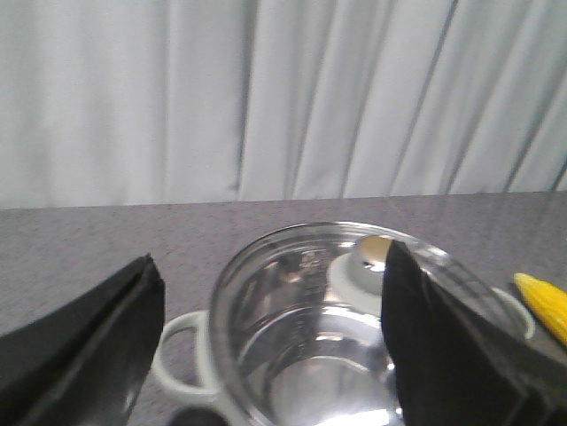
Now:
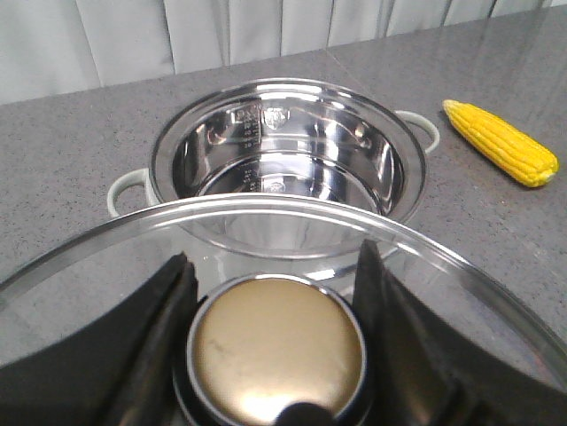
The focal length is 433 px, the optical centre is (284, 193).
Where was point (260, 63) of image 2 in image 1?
[320, 202]
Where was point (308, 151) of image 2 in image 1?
[376, 312]
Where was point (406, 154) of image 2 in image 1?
hidden
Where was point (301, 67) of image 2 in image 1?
[362, 213]
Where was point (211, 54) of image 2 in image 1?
[276, 187]
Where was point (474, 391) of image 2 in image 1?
on the gripper
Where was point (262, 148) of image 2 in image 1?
[324, 299]
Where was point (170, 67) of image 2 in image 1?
[234, 194]
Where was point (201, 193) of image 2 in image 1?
[253, 342]
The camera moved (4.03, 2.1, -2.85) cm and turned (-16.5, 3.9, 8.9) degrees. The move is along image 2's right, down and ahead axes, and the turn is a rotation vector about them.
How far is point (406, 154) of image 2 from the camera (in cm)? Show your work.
Same point in image 1: hidden, so can't triangulate
Depth ≈ 37.6 cm
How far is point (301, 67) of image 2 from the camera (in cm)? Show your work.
Same point in image 1: (362, 213)
Lens distortion: small
Corrected for the turn = (362, 213) rotated by (16.5, -3.9, -8.9) degrees = (326, 77)
Shift in x = 326 - 301 = 25 px
Pixels from centre = 326 - 284 = 42 px
Depth = (focal length * move right - pixels from centre * move ahead) / shift = (433 * 4.03 - 42 * (-2.85)) / 25 = (1744.99 - (-119.7)) / 25 = 1864.69 / 25 = 74.6 cm
